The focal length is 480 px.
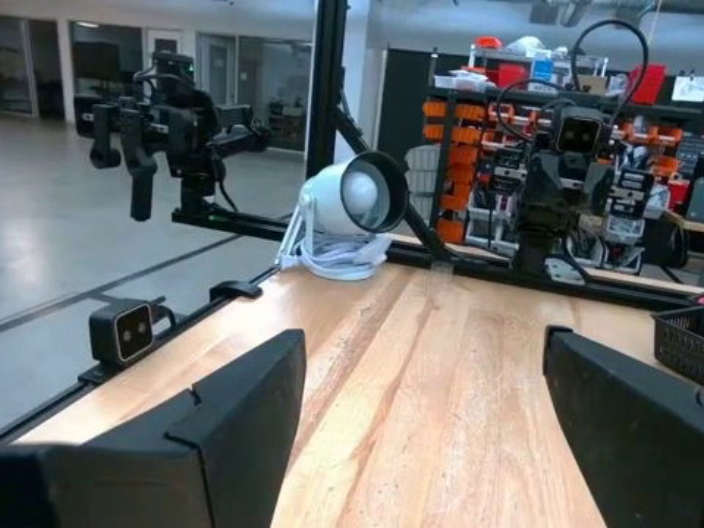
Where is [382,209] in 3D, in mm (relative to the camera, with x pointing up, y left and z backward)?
(79, -44, -678)

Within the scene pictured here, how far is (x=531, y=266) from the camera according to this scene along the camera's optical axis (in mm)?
709

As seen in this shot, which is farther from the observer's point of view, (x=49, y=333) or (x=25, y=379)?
(x=49, y=333)

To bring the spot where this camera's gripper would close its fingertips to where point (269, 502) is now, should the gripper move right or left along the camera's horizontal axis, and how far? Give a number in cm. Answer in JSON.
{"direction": "left", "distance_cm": 3.1}

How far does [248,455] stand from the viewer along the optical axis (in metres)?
0.073

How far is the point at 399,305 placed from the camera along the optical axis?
55.9 cm

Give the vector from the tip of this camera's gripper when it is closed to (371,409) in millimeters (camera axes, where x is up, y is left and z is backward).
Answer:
(-95, 1, -262)

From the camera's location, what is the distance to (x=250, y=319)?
19.22 inches

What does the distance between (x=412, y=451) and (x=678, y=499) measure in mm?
286

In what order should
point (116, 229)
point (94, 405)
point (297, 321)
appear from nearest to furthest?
point (94, 405) → point (297, 321) → point (116, 229)

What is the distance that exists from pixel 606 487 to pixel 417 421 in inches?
11.57

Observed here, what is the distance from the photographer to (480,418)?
373mm

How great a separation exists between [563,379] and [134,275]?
2.712 m

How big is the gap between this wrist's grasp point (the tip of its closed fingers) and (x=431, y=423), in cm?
27.7

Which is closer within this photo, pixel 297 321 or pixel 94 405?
pixel 94 405

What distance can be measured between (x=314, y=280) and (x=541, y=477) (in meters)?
0.361

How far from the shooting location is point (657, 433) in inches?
2.60

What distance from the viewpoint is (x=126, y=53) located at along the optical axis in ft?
15.073

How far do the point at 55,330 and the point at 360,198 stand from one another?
73.35 inches

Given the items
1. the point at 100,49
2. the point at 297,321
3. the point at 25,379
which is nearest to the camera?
the point at 297,321

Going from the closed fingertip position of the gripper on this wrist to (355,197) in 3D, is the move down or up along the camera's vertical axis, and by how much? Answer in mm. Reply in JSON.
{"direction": "up", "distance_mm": 110}

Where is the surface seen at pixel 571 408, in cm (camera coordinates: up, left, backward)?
(-2.8, -4.3, -9.0)

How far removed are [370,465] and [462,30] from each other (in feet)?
13.050

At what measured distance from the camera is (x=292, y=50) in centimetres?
436.1

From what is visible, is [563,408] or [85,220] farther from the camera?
[85,220]

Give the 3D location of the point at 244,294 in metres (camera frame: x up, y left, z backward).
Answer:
(-0.034, 0.122, -0.549)

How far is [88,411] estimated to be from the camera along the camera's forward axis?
0.335 metres
